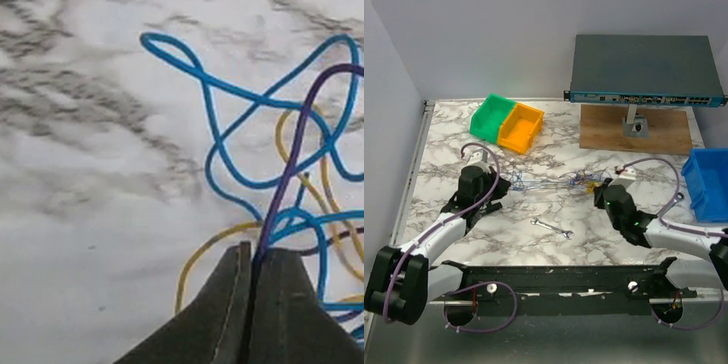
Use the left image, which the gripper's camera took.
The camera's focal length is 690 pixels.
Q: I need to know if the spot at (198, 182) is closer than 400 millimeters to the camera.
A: yep
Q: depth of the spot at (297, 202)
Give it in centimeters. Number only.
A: 25.2
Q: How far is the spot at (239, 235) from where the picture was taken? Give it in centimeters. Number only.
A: 24.3
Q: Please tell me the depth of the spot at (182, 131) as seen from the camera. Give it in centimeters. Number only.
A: 23.8
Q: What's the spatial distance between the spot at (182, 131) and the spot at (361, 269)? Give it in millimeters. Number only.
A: 88
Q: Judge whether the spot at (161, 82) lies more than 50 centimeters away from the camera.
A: nope
